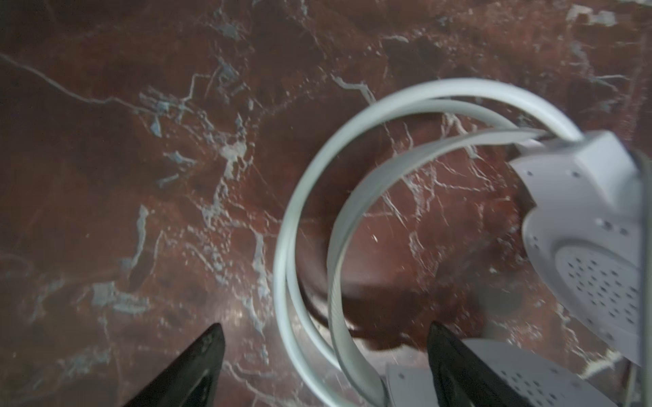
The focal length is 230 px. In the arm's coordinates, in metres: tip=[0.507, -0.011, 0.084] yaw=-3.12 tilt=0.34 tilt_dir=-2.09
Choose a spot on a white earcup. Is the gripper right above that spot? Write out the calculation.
White earcup: pixel (593, 253)
Going straight down, the gripper lands at: (306, 268)
Gap right in the image ≈ 0.148 m
Gap up in the image ≈ 0.020 m
Image right, in the arm's axes = (cos(yaw), sin(yaw)) = (cos(-3.12), sin(-3.12)) = (-1.000, -0.022)
Image up, in the arm's axes = (-sin(yaw), cos(yaw)) = (0.022, -1.000)
Move = gap right × image right + gap up × image up = 0.148 × (-1.000, -0.022) + 0.020 × (0.022, -1.000) = (-0.148, -0.023) m
New position = tip + move = (0.507, -0.011) + (-0.148, -0.023) = (0.359, -0.034) m
Length of the move = √((-0.148)² + (-0.023)²) = 0.150 m
Lined up (within 0.02 m)? 0.150 ≥ 0.02, so no
